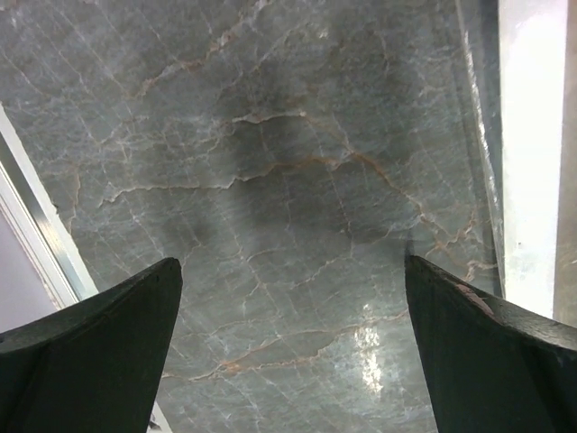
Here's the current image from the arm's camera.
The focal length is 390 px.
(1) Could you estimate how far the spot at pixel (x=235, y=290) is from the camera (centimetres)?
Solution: about 17.0 cm
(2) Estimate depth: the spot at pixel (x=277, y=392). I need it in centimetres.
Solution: about 19.9 cm
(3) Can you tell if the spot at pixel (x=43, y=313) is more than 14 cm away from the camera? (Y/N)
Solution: Y
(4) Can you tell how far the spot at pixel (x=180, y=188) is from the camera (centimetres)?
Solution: about 15.0 cm
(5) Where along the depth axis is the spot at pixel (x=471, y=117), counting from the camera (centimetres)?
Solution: about 12.1 cm
